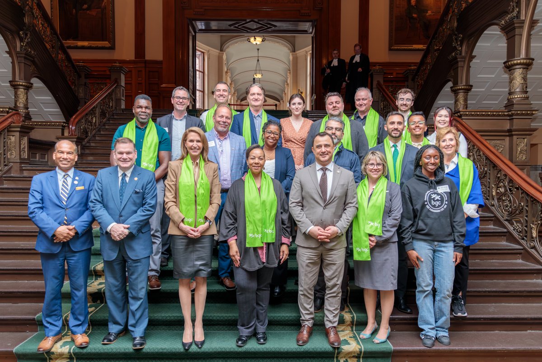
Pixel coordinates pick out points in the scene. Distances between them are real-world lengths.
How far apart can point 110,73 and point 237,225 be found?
6.95 meters

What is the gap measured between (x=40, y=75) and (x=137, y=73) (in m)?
3.72

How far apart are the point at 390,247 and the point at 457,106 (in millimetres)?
4359

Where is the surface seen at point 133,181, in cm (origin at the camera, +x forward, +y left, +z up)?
(314, 108, -1)

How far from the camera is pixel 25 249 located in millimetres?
4312

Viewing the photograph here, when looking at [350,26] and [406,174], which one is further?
[350,26]

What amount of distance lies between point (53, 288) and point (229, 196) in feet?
5.04

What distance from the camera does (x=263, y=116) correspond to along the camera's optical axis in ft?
13.5

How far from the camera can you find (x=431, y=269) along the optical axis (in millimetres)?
3240

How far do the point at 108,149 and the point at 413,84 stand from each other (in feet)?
21.6

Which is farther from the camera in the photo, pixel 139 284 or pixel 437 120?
pixel 437 120

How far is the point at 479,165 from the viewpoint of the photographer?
4926mm

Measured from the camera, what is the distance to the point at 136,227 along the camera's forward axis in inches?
121

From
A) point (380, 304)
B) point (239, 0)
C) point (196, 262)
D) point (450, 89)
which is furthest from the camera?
point (239, 0)

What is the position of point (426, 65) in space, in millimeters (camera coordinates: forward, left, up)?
(8234, -3210, 2379)

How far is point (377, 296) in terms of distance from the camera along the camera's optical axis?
3.86 m

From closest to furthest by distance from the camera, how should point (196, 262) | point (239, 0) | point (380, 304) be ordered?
point (196, 262)
point (380, 304)
point (239, 0)

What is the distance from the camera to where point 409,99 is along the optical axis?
13.8 ft

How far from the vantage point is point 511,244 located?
446cm

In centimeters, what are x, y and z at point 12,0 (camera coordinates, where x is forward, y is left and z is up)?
(653, 423, 296)

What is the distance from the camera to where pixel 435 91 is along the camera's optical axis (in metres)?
7.72

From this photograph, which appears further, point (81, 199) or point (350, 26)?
point (350, 26)

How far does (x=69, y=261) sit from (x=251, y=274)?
1.44 m
